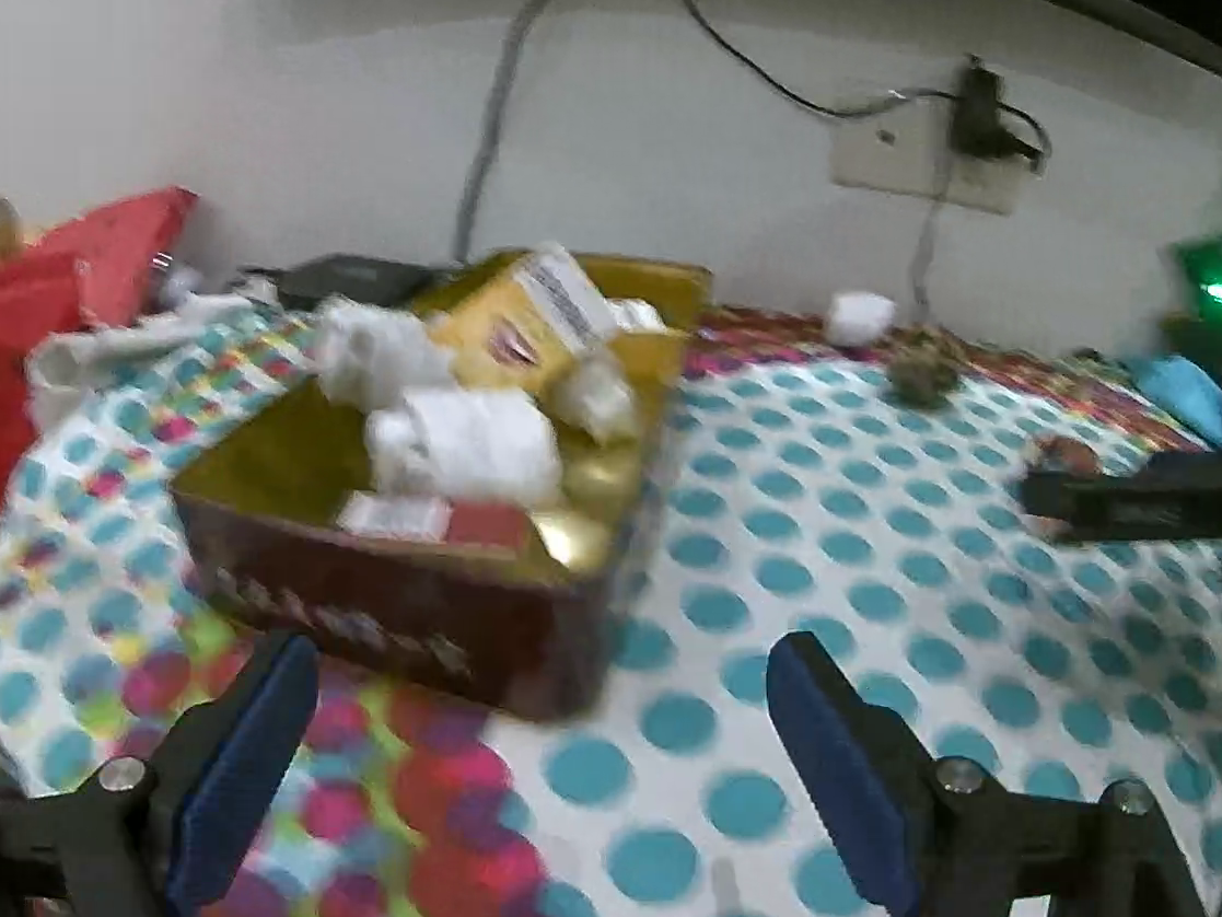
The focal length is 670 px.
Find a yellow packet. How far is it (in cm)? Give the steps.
Location: (536, 316)
Opposite edges: (488, 283), (558, 375)
Size in pixels = sqrt((558 - 488)**2 + (375 - 283)**2) = 116 px
Real size ~ 5.4 cm
Distance = focal length * real size / size in pixels = 670 * 5.4 / 116 = 31.2 cm
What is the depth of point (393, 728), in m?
0.189
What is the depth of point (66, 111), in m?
0.566
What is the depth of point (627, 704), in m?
0.199
